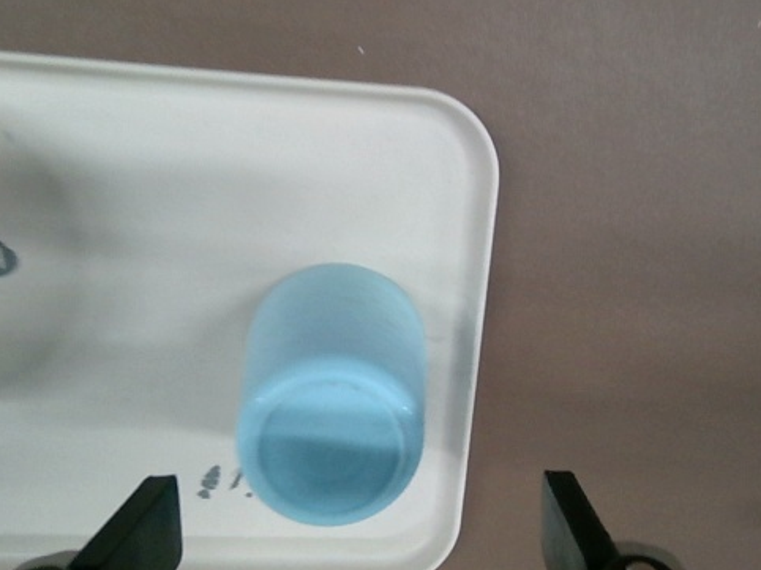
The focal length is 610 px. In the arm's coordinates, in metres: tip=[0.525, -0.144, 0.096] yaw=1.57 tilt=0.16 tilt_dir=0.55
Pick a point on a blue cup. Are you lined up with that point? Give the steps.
Blue cup: pixel (330, 412)
Going straight down, the gripper lands at: (363, 460)
Offset right in the picture ≈ -0.008 m
Offset up in the picture ≈ 0.015 m
Picture right, in the arm's axes = (cos(yaw), sin(yaw)) = (cos(1.57), sin(1.57)) = (0.001, 1.000)
Picture up, in the arm's axes = (-sin(yaw), cos(yaw)) = (-1.000, 0.001)
Move = offset right · picture right + offset up · picture up = -0.008 · (0.001, 1.000) + 0.015 · (-1.000, 0.001) = (-0.015, -0.008) m
Goal = tip + move = (0.525, -0.144) + (-0.015, -0.008) = (0.510, -0.152) m
Distance to move = √((-0.015)² + (-0.008)²) = 0.017 m
Lined up (within 0.02 m)? 0.017 < 0.02, so yes
